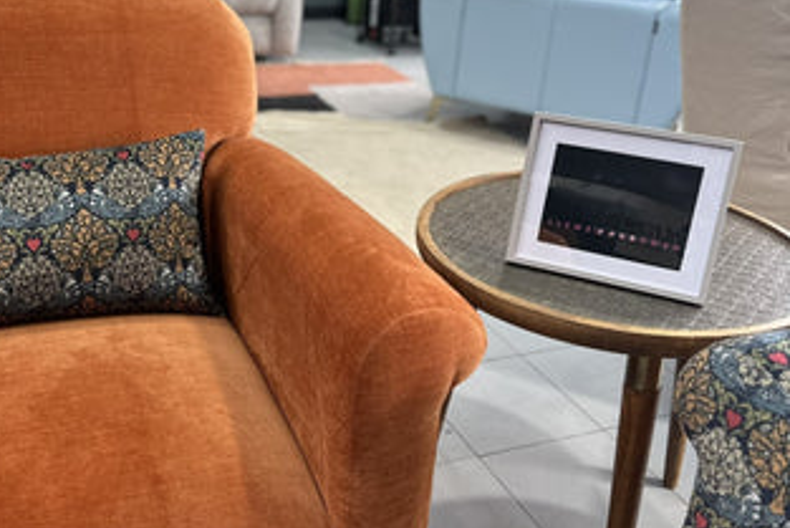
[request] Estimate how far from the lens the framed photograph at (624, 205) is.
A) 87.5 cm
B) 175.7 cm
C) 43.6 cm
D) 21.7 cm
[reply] B
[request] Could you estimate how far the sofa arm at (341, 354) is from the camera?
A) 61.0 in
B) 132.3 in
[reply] A
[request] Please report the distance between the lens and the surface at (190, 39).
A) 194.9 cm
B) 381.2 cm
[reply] A
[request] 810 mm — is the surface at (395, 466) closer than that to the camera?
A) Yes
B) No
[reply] B
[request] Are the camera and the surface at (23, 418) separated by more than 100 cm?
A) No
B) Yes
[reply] B
